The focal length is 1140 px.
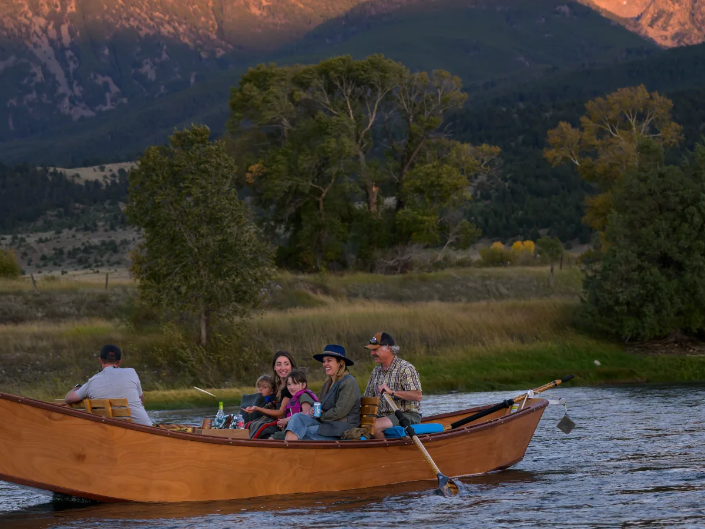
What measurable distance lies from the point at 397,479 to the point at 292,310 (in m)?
25.5

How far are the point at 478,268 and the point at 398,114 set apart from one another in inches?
361

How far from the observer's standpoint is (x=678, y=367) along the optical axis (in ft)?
116

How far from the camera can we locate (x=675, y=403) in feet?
89.0

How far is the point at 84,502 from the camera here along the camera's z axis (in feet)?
54.3

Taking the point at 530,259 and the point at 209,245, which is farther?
the point at 530,259

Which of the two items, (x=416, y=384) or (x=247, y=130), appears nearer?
(x=416, y=384)

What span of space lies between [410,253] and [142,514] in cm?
4465

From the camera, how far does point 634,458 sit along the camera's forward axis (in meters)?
19.0

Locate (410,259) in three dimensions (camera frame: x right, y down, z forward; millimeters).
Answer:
(3004, -260, 59293)

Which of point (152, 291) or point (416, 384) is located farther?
point (152, 291)

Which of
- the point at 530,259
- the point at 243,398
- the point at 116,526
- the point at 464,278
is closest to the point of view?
the point at 116,526

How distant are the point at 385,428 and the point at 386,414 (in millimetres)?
410

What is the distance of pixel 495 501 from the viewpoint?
52.8 ft

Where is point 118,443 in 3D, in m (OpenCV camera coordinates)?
(-3.09, 2.37, 15.23)

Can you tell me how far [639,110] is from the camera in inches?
2344

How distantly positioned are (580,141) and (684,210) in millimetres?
19550

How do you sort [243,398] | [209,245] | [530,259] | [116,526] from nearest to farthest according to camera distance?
[116,526]
[243,398]
[209,245]
[530,259]

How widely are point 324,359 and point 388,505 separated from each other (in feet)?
7.56

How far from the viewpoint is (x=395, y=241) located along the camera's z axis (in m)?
59.4

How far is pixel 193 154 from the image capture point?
118 feet

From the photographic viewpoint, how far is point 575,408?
27.4 meters

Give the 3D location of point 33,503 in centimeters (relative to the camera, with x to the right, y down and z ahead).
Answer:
(-482, 361, 1739)
